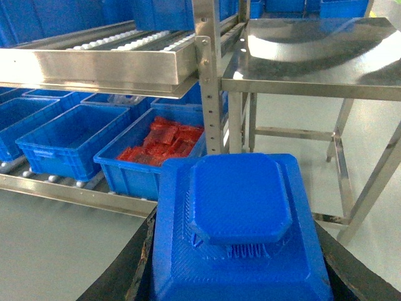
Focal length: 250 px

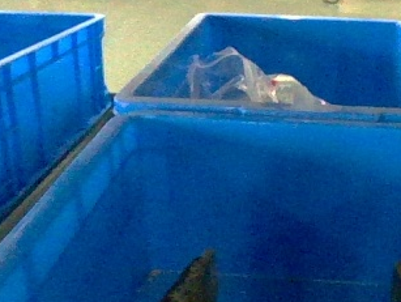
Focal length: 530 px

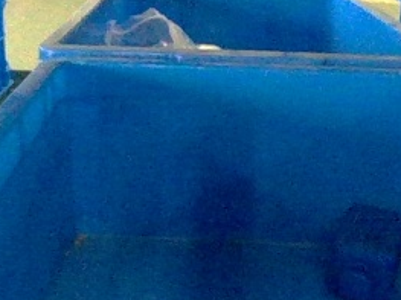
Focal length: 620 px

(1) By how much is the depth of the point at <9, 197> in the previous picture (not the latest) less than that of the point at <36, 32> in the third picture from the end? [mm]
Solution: 109 mm
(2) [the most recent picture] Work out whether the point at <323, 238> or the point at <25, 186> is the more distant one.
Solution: the point at <323, 238>
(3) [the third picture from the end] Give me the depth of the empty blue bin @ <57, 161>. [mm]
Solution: 1028 mm
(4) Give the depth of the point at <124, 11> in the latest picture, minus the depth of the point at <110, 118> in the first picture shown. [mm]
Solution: -429 mm
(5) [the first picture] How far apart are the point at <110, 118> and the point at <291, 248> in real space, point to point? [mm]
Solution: 1402 mm
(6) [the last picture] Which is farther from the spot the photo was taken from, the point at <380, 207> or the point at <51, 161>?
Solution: the point at <380, 207>
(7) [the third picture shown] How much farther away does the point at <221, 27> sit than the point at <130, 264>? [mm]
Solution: 458 mm
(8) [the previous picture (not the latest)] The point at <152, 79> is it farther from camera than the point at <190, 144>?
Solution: yes
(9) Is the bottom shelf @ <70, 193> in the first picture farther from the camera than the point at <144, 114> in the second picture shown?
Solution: yes
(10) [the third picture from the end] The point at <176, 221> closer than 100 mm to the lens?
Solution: yes
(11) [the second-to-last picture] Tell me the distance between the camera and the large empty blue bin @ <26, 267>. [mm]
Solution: 277 mm
